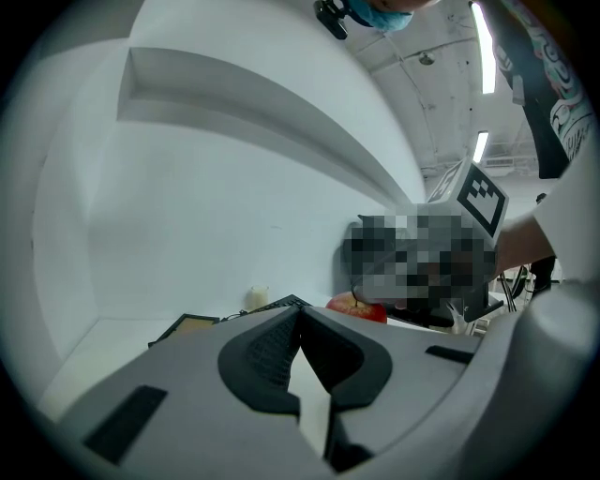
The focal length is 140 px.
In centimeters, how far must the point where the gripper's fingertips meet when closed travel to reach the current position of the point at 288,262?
44.4

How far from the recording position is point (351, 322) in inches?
2.97

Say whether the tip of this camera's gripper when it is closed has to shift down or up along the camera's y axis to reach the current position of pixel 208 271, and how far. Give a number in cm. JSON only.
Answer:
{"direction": "down", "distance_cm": 4.4}

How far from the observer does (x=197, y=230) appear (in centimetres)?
35.5

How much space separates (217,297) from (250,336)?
0.420m

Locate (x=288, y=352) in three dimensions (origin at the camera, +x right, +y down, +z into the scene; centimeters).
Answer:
(-0.8, 8.0, 8.4)

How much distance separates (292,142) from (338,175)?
1.088 feet

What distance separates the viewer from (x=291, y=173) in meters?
0.555

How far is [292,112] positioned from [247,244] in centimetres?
53.9

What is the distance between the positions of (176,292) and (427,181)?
17.151 feet

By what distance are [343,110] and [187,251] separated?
874mm

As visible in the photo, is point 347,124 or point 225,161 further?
point 347,124

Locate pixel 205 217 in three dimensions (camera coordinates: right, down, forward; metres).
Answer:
(-0.276, -0.064, 0.368)

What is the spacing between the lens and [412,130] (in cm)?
191.4

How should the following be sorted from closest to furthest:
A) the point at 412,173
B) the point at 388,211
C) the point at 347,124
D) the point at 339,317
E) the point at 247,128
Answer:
the point at 339,317 < the point at 247,128 < the point at 347,124 < the point at 388,211 < the point at 412,173

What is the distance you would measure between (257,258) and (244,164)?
1.070 ft

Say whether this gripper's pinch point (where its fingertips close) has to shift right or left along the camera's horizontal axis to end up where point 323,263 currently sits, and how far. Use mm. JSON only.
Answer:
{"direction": "right", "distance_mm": 107}

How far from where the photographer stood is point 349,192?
0.815m

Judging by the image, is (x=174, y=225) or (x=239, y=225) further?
(x=239, y=225)

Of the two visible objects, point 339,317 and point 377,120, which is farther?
point 377,120

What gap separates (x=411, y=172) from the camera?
1580 mm

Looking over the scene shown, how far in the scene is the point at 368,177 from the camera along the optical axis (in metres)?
0.978

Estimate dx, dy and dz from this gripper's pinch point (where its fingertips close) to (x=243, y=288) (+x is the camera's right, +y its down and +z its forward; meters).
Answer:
(-0.197, 0.111, 0.328)

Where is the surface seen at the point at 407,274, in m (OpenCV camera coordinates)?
(0.101, 0.034, 0.113)

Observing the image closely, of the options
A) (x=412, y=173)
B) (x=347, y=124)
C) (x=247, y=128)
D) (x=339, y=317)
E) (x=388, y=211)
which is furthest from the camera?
(x=412, y=173)

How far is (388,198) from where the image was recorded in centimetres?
129.4

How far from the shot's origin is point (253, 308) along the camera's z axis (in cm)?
42.9
